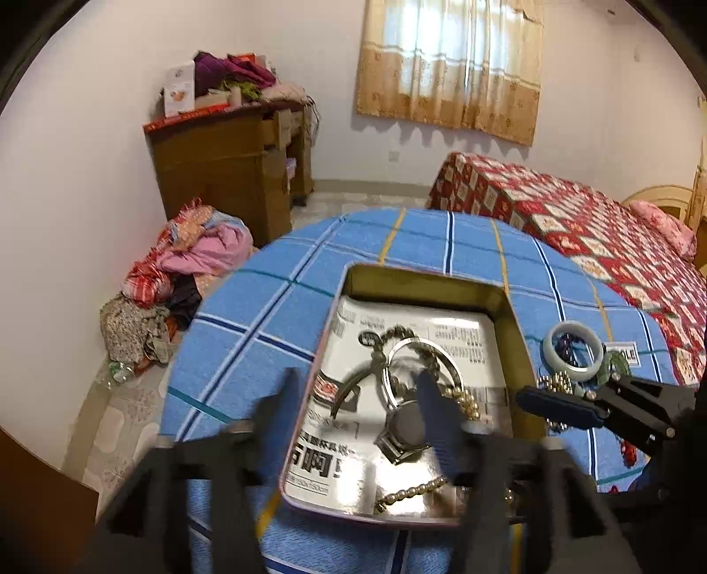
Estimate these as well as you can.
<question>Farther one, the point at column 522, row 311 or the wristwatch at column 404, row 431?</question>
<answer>The point at column 522, row 311.</answer>
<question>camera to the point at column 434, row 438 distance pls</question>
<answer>8.3 cm.</answer>
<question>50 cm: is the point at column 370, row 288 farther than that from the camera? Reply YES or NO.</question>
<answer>NO.</answer>
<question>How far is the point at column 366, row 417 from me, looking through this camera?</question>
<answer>17.6 cm.</answer>
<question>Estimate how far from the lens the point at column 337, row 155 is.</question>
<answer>196.6 cm.</answer>
